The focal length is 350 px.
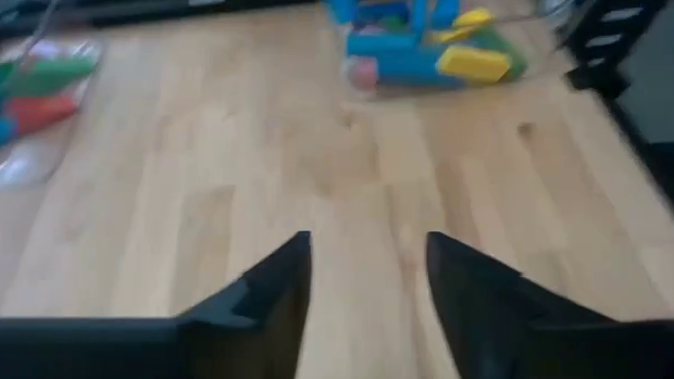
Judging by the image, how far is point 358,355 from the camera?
25.2 cm

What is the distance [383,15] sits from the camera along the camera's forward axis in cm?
44.2

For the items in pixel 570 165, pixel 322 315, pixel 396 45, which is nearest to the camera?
pixel 322 315

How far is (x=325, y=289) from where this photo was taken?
0.913 feet

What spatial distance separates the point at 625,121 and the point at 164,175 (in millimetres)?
461

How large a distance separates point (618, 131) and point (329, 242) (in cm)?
30.2

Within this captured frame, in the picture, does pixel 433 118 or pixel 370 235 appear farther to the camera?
pixel 433 118

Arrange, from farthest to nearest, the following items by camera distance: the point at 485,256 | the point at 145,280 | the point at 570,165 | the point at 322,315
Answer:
the point at 570,165 → the point at 145,280 → the point at 322,315 → the point at 485,256

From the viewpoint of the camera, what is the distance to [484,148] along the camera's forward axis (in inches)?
13.48

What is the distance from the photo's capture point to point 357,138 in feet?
1.173

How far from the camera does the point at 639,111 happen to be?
0.357 metres

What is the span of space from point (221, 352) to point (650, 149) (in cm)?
42.6

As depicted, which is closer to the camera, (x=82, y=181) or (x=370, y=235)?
(x=370, y=235)

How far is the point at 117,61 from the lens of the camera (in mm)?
449

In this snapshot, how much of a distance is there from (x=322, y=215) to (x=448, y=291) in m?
0.228

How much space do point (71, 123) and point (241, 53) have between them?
209 millimetres

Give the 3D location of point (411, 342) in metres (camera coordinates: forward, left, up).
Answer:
(0.254, -0.054, -0.111)

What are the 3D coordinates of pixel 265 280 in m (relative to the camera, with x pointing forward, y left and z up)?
(0.073, 0.015, -0.019)

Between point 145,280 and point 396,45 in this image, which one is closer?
point 145,280

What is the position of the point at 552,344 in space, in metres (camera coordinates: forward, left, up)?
(0.052, -0.032, -0.023)

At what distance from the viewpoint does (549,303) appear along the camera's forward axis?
0.205ft

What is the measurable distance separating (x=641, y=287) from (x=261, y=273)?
0.317m

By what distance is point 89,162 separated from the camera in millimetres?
361
